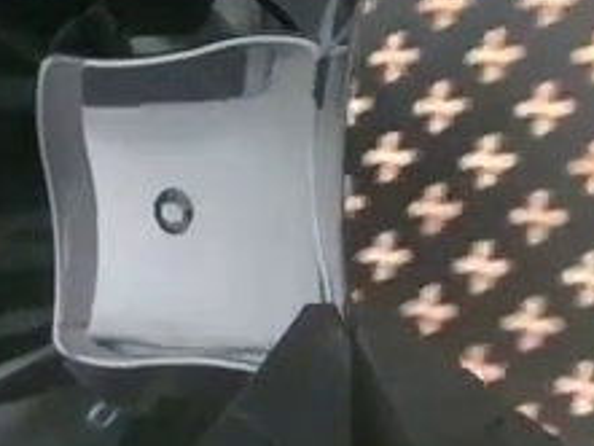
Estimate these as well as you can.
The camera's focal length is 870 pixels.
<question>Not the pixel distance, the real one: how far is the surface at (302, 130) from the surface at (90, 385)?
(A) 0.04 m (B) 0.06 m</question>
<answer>(B) 0.06 m</answer>
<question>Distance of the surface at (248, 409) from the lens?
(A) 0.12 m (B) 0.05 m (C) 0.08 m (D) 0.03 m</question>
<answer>(C) 0.08 m</answer>
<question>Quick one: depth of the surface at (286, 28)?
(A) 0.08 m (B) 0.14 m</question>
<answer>(B) 0.14 m</answer>
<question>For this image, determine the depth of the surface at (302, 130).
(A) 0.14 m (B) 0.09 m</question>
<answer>(A) 0.14 m</answer>
